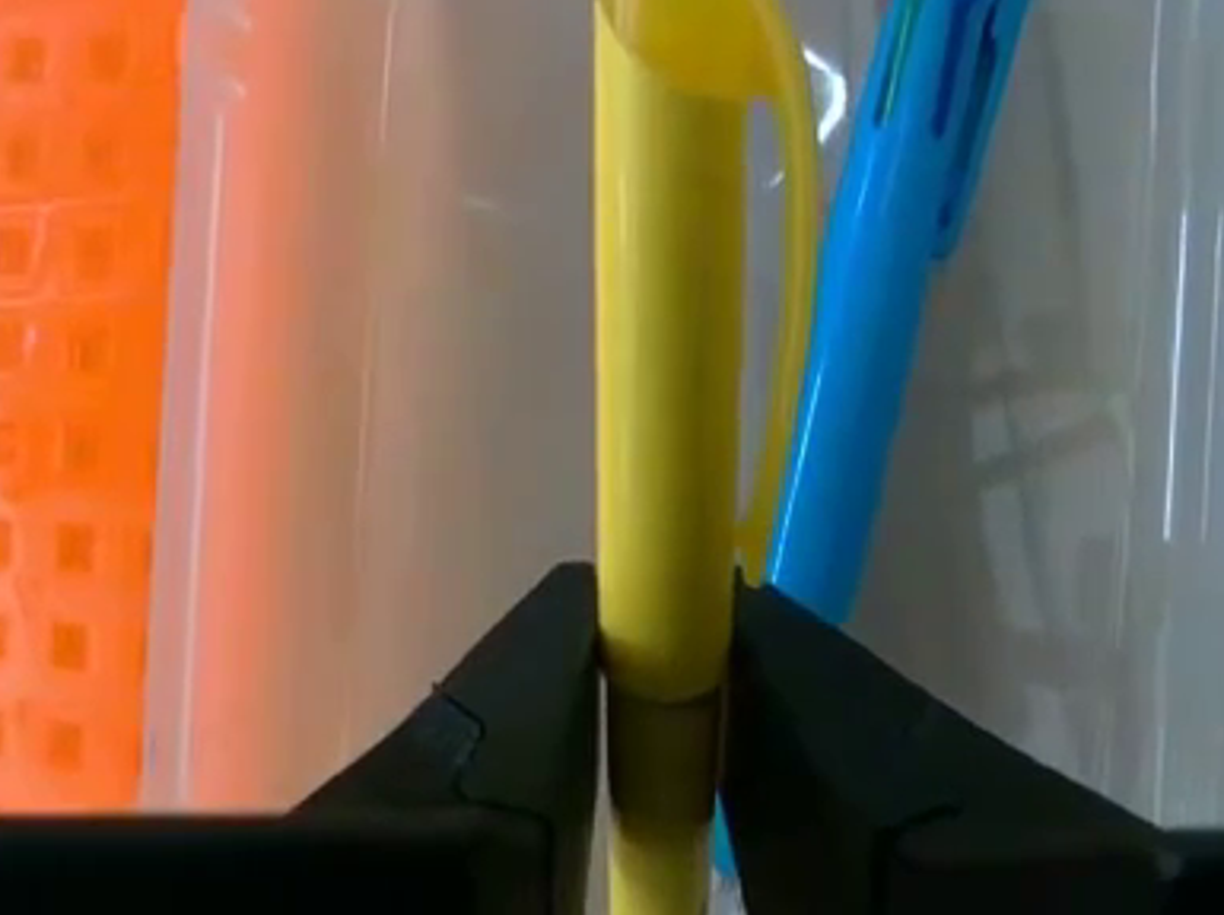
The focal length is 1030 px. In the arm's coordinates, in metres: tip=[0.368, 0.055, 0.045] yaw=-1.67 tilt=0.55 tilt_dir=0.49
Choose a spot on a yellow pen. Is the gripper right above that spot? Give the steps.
Yellow pen: pixel (666, 338)
Spot straight below the gripper: (665, 620)
Error right in the image ≈ 0.010 m
Error up in the image ≈ 0.023 m
Image right, in the arm's axes = (cos(yaw), sin(yaw)) = (cos(-1.67), sin(-1.67)) = (-0.099, -0.995)
Image up, in the arm's axes = (-sin(yaw), cos(yaw)) = (0.995, -0.099)
Move = error right × image right + error up × image up = 0.010 × (-0.099, -0.995) + 0.023 × (0.995, -0.099) = (0.022, -0.012) m
Goal = tip + move = (0.368, 0.055) + (0.022, -0.012) = (0.390, 0.043) m
Length of the move = √(0.022² + (-0.012)²) = 0.025 m
Lined up (within 0.02 m)? 0.025 ≥ 0.02, so no
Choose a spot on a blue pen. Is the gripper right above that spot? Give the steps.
Blue pen: pixel (898, 277)
Spot straight below the gripper: (665, 620)
Error right in the image ≈ 0.024 m
Error up in the image ≈ 0.043 m
Image right, in the arm's axes = (cos(yaw), sin(yaw)) = (cos(-1.67), sin(-1.67)) = (-0.099, -0.995)
Image up, in the arm's axes = (-sin(yaw), cos(yaw)) = (0.995, -0.099)
Move = error right × image right + error up × image up = 0.024 × (-0.099, -0.995) + 0.043 × (0.995, -0.099) = (0.040, -0.028) m
Goal = tip + move = (0.368, 0.055) + (0.040, -0.028) = (0.408, 0.027) m
Length of the move = √(0.040² + (-0.028)²) = 0.049 m
Lined up (within 0.02 m)? 0.049 ≥ 0.02, so no
